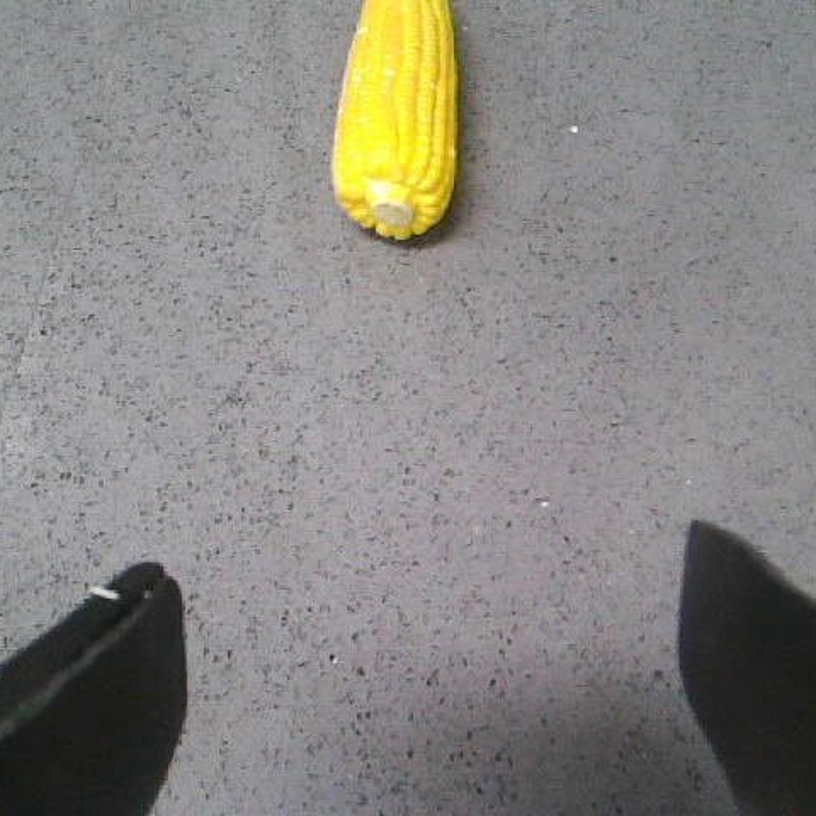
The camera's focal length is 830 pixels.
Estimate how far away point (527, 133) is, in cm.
40.2
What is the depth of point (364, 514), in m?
0.296
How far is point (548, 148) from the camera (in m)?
0.396
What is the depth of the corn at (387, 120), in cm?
35.0
